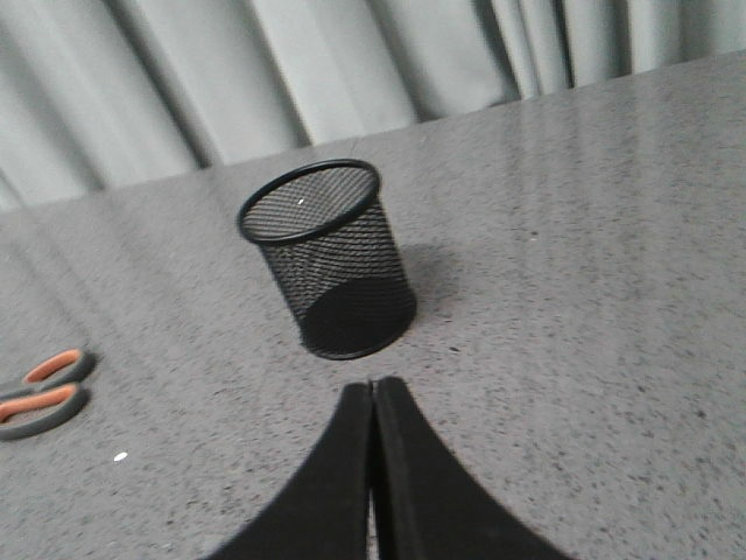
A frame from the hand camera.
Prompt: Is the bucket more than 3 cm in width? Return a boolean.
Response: True

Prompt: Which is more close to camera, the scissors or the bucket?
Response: The bucket

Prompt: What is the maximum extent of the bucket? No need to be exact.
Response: Approx. 13 cm

